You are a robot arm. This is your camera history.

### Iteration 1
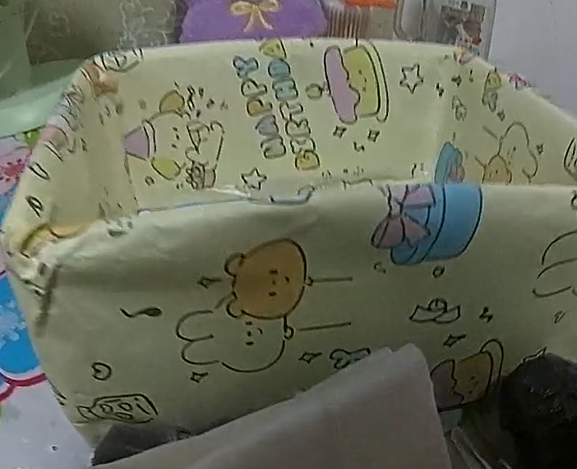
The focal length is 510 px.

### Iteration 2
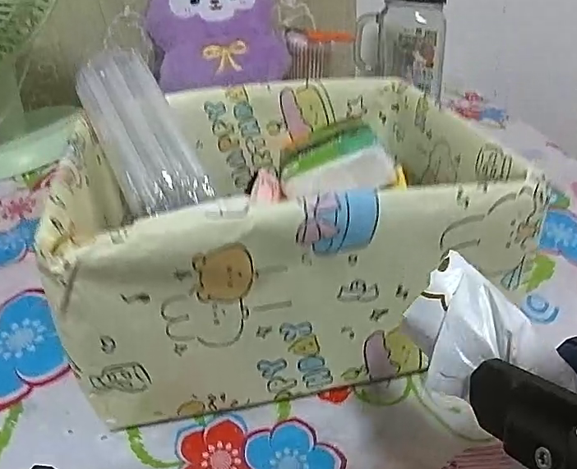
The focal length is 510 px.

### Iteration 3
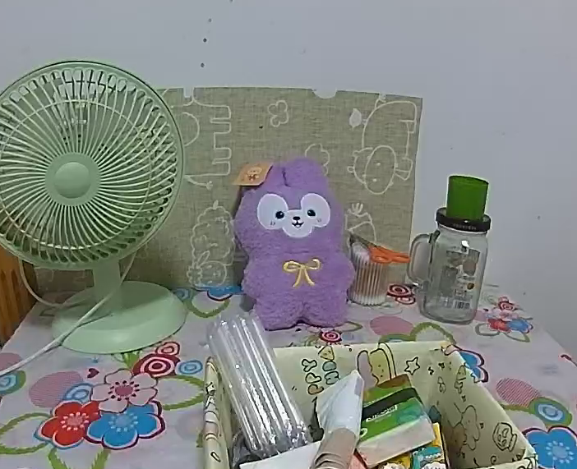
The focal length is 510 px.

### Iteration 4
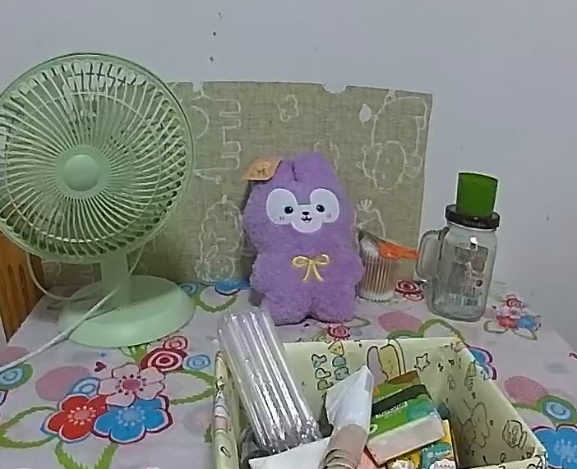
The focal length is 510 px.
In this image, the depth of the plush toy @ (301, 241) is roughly 0.60 meters.
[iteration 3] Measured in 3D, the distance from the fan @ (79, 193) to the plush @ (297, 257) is 0.27 meters.
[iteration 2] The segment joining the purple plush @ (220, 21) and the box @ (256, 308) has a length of 0.40 meters.
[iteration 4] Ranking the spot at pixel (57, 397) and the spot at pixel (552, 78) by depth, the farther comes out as the spot at pixel (552, 78).
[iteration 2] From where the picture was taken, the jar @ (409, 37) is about 0.51 meters away.
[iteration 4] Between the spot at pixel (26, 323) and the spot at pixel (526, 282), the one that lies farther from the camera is the spot at pixel (526, 282).
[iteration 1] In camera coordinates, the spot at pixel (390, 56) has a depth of 0.25 meters.
